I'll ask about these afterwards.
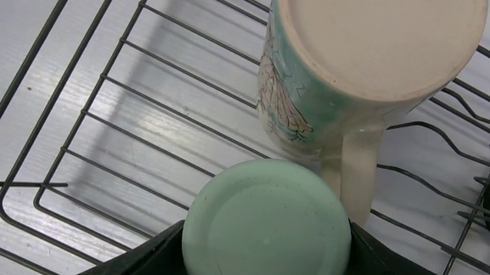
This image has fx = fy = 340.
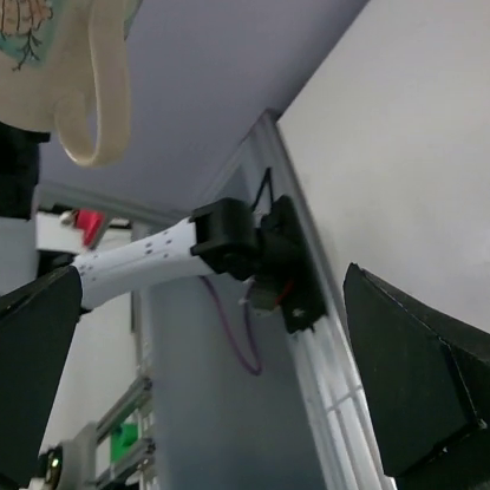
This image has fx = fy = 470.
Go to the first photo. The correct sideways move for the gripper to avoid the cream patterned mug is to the left.
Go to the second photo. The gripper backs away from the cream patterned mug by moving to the right.
